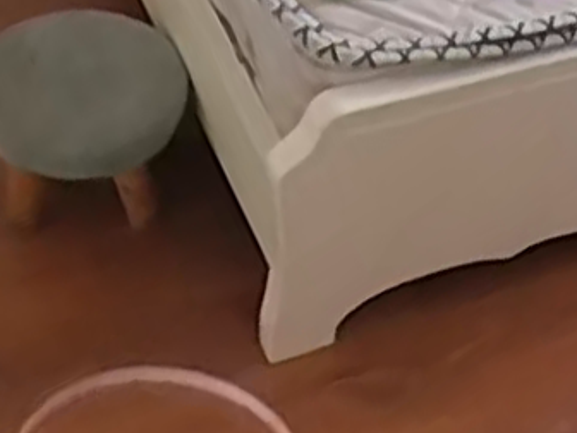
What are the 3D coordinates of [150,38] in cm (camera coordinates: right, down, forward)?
(-18.2, -23.6, 147.1)

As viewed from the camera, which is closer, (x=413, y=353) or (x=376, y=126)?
(x=376, y=126)

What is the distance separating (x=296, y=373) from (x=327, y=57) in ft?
1.656

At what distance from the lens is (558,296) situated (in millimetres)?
1424

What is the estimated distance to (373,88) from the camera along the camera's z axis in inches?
43.79

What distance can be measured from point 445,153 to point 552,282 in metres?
0.266

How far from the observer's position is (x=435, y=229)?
1.387m

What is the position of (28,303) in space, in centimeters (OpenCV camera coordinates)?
(-34.1, 11.4, 147.5)

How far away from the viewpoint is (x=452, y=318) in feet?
4.703

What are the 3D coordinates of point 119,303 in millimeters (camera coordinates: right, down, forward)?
(-223, 115, 1472)

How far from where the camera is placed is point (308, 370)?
1.447m

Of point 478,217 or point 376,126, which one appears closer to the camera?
point 376,126

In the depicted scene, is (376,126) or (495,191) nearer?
(376,126)

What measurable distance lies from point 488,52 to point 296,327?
1.506 ft

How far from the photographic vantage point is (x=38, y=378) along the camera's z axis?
141.4cm

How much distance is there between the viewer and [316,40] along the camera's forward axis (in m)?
1.118

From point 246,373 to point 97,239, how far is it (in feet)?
0.935

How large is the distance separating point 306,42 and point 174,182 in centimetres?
42.9

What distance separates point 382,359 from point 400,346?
0.101ft

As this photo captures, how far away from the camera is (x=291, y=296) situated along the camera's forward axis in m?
1.338

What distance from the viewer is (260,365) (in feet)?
4.767
